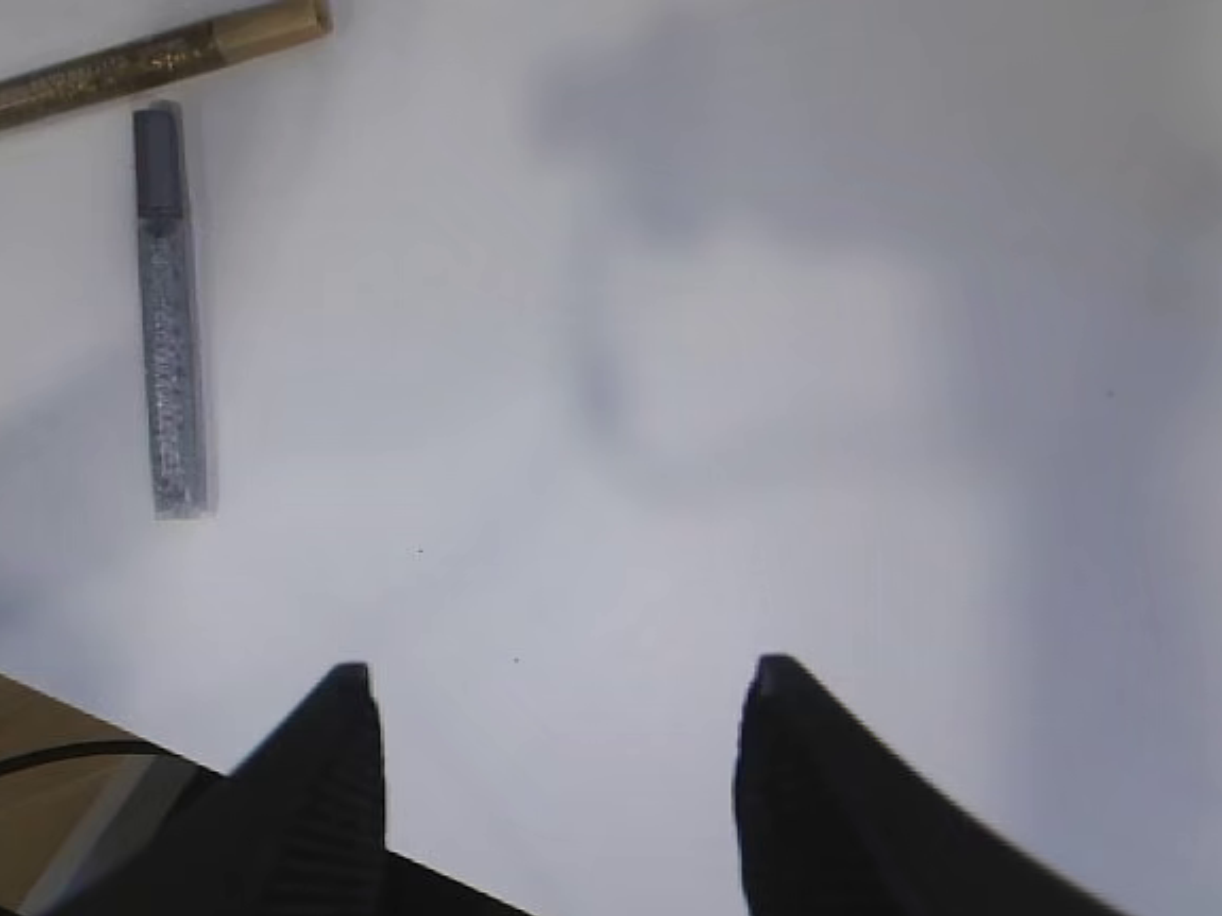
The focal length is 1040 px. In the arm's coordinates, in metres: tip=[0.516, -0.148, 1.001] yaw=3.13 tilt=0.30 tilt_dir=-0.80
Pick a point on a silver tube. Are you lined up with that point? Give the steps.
Silver tube: pixel (173, 338)
Where the gripper would land: (683, 410)
Offset right in the image ≈ -0.166 m
Offset up in the image ≈ 0.019 m
Image right, in the arm's axes = (cos(yaw), sin(yaw)) = (cos(3.13), sin(3.13)) = (-1.000, 0.012)
Image up, in the arm's axes = (-sin(yaw), cos(yaw)) = (-0.012, -1.000)
Move = offset right × image right + offset up × image up = -0.166 × (-1.000, 0.012) + 0.019 × (-0.012, -1.000) = (0.166, -0.021) m
New position = tip + move = (0.516, -0.148) + (0.166, -0.021) = (0.682, -0.169) m
Distance to move = √(0.166² + (-0.021)²) = 0.167 m
Lined up (within 0.02 m)? 0.167 ≥ 0.02, so no
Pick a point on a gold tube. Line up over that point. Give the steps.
Gold tube: pixel (137, 69)
Where the gripper would land: (683, 410)
Offset right in the image ≈ -0.174 m
Offset up in the image ≈ 0.103 m
Image right, in the arm's axes = (cos(yaw), sin(yaw)) = (cos(3.13), sin(3.13)) = (-1.000, 0.012)
Image up, in the arm's axes = (-sin(yaw), cos(yaw)) = (-0.012, -1.000)
Move = offset right × image right + offset up × image up = -0.174 × (-1.000, 0.012) + 0.103 × (-0.012, -1.000) = (0.173, -0.105) m
New position = tip + move = (0.516, -0.148) + (0.173, -0.105) = (0.689, -0.253) m
Distance to move = √(0.173² + (-0.105)²) = 0.202 m
Lined up already (within 0.02 m)? 0.202 ≥ 0.02, so no
